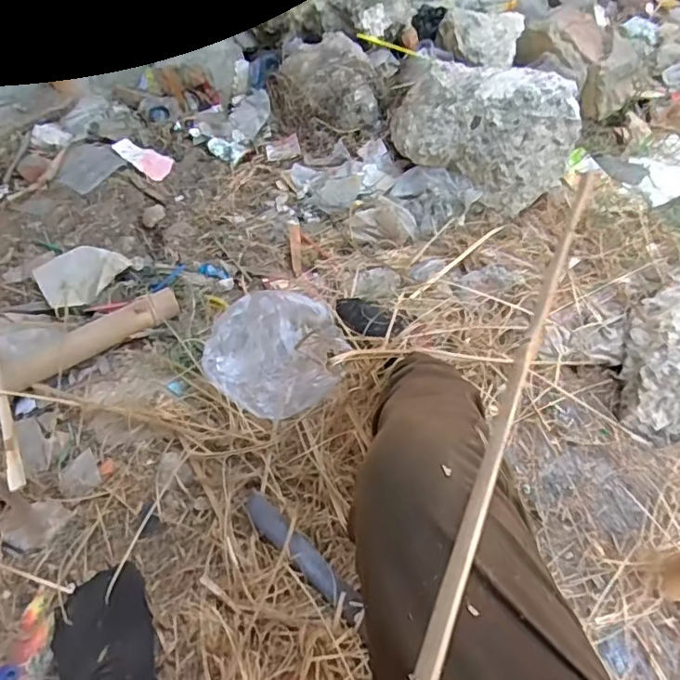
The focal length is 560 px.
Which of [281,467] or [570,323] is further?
[570,323]

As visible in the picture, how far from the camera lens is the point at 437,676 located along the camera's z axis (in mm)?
281

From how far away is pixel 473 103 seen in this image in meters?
0.983

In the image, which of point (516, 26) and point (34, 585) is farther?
point (516, 26)

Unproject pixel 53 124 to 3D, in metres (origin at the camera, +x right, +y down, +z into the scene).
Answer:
(-0.606, -0.457, 1.174)

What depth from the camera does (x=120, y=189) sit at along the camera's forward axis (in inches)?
43.08

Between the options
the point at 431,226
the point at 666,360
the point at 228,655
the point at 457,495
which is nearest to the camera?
the point at 457,495

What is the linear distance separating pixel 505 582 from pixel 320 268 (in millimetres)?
724

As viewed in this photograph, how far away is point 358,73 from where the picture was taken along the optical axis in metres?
1.126

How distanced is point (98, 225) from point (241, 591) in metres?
0.739

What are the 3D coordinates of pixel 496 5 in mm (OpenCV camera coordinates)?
(392, -838, 1389)

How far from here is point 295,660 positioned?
59.8 cm

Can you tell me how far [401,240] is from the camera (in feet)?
3.401

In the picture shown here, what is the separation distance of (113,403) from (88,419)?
1.71 inches

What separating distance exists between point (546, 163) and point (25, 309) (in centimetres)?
94.0

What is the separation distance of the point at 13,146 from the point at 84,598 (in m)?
0.926

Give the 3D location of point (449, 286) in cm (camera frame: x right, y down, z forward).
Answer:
(18.3, -8.9, 93.0)

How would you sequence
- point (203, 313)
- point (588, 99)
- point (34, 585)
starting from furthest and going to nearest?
point (588, 99) > point (203, 313) > point (34, 585)

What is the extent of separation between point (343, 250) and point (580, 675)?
819 millimetres

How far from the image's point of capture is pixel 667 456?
795mm

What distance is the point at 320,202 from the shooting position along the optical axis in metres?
1.082

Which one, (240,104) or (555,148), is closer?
(555,148)

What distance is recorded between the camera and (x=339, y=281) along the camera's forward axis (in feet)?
3.140
